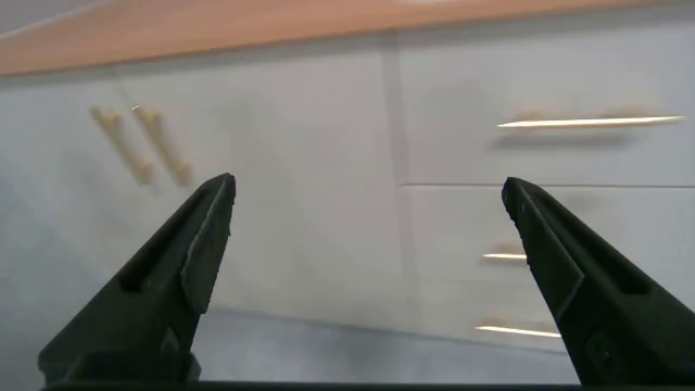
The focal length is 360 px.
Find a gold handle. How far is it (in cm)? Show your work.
Location: (110, 121)
Endpoints: (105, 115), (149, 179)
Apparent size = √((149 - 105)² + (179 - 115)²) = 78 px
Actual size ≈ 13.1 cm
Distance from the camera = focal length · actual size / apparent size = 360 · 13.1 / 78 = 60.5 cm
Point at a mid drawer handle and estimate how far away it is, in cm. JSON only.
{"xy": [635, 121], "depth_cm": 38.6}
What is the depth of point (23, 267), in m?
0.788
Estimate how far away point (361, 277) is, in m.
0.706
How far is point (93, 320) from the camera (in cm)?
7.2
